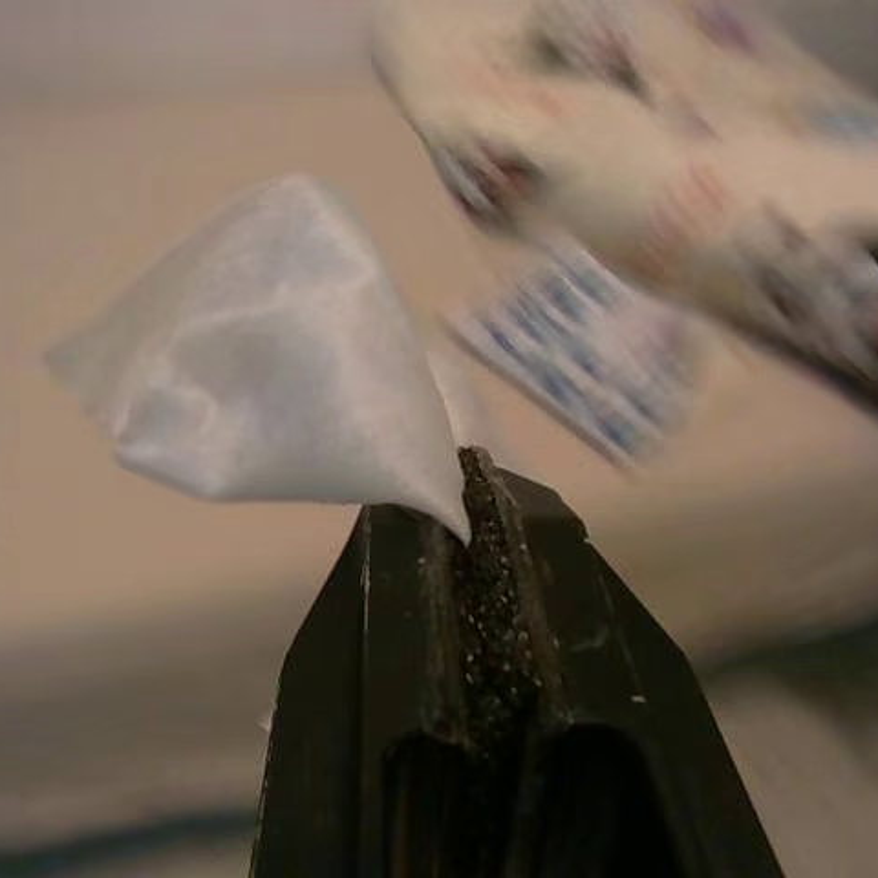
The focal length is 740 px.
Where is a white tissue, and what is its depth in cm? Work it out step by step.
Position in the image: (258, 366)
Edge pixels: (190, 492), (410, 325)
Size in pixels = sqrt((410 - 190)^2 + (492 - 325)^2) = 276 px
Actual size: about 3.1 cm
Depth = focal length * actual size / size in pixels = 740 * 3.1 / 276 = 8.3 cm
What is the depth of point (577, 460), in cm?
56.9
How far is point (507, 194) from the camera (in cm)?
77.1
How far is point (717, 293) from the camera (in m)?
0.653
